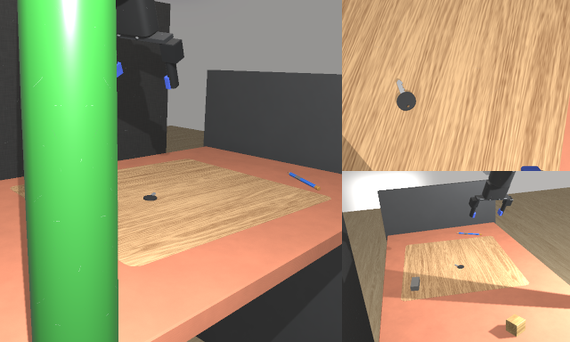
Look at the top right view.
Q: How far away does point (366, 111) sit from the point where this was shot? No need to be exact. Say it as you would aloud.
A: three hundred eighty millimetres
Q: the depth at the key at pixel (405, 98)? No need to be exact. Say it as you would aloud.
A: three hundred eighty millimetres
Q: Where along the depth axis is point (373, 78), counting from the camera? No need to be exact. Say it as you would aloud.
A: three hundred ninety-six millimetres
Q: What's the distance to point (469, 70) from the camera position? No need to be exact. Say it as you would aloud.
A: three hundred ninety-three millimetres
